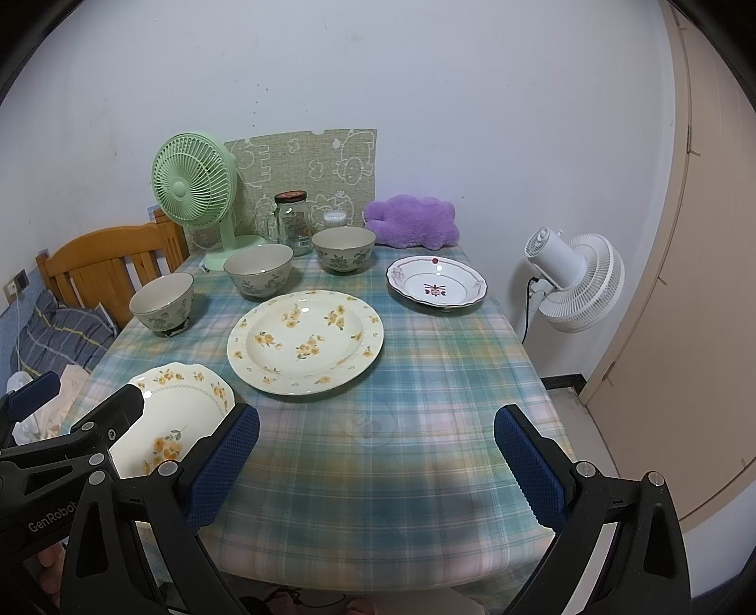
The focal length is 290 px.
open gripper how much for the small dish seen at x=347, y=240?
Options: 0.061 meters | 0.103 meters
0.103 meters
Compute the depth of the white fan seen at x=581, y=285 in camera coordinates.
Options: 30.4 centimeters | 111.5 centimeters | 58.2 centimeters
58.2 centimeters
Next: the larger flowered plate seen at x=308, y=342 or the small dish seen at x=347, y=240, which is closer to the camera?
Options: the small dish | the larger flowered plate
the larger flowered plate
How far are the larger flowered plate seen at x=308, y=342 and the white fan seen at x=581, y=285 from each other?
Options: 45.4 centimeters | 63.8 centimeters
63.8 centimeters
